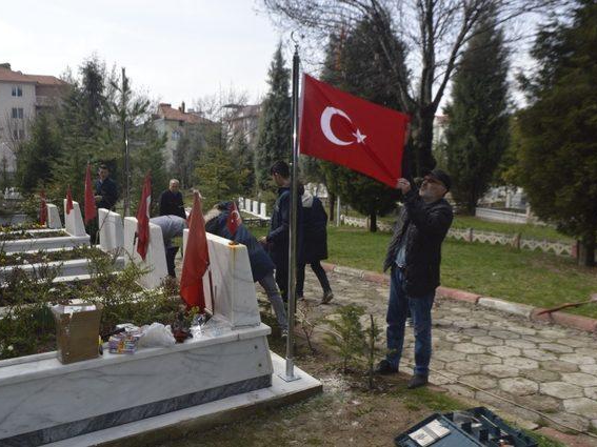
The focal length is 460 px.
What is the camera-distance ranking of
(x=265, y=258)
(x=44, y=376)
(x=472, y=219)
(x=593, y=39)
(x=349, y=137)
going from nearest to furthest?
1. (x=44, y=376)
2. (x=349, y=137)
3. (x=265, y=258)
4. (x=593, y=39)
5. (x=472, y=219)

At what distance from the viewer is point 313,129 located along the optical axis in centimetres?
371

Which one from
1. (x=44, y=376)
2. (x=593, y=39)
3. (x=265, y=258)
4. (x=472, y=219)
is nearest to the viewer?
(x=44, y=376)

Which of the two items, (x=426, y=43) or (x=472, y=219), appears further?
(x=472, y=219)

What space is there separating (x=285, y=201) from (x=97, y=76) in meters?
30.5

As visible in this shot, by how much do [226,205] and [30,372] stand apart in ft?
9.41

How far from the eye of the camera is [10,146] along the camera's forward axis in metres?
34.6

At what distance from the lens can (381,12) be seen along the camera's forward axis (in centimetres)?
1552

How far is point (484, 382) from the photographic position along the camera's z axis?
4.50 m

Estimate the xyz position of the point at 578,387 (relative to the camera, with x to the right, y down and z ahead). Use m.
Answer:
(2.61, 1.53, 4.38)

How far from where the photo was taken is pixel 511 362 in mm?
4982

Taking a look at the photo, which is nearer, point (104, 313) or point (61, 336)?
point (61, 336)

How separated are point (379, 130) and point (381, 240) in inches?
446

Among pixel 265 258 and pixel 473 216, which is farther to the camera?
pixel 473 216

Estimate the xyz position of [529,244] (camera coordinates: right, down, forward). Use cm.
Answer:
(642, 58, 1306)

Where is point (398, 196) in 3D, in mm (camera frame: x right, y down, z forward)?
(3730, -1023, 17404)

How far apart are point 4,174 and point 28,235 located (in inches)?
481

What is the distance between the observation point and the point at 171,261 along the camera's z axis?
7.48 meters

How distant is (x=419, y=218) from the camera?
373 centimetres

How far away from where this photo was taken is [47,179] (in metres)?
20.6

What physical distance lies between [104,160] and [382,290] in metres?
15.4

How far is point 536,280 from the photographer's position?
28.6 feet

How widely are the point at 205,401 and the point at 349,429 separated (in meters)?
1.14
